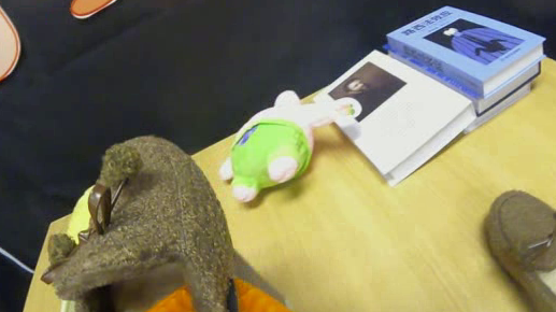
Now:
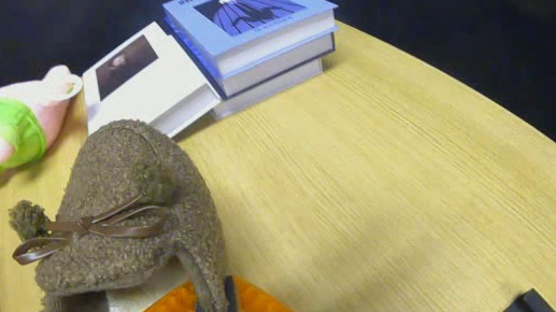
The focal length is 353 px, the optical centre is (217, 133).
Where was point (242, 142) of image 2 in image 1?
[496, 149]
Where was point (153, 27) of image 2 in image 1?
[377, 55]
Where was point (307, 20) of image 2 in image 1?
[529, 51]
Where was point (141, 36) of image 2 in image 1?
[367, 62]
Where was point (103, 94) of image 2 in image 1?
[361, 115]
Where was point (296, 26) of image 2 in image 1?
[524, 56]
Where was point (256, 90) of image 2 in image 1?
[494, 108]
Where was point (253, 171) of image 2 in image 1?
[513, 172]
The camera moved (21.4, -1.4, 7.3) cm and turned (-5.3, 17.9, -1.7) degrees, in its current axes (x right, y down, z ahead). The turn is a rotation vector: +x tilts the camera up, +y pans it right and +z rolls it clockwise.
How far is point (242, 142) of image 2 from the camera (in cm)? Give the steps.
Match in image 1: (496, 149)
Lens distortion: too large to triangulate
Depth: about 38.7 cm
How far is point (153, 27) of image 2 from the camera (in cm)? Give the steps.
Match in image 1: (377, 55)
Lens distortion: too large to triangulate
Depth: about 55.7 cm
